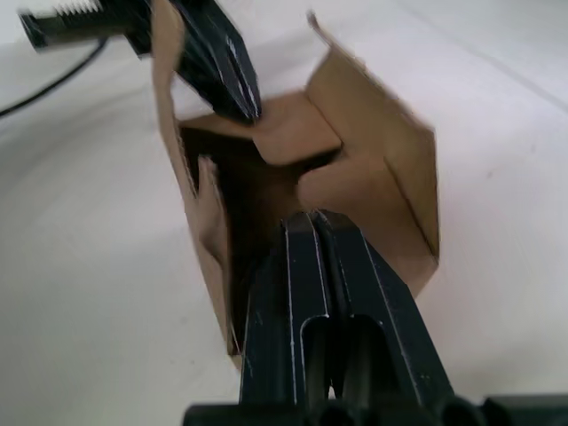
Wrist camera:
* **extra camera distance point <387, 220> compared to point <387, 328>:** 2.0 inches
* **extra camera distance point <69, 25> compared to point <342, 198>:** 2.0 inches
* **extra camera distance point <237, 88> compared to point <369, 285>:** 3.4 inches
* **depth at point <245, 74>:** 6.0 inches
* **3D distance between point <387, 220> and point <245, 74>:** 3.6 inches
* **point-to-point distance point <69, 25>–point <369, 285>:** 7.3 inches
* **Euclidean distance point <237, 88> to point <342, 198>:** 2.9 inches
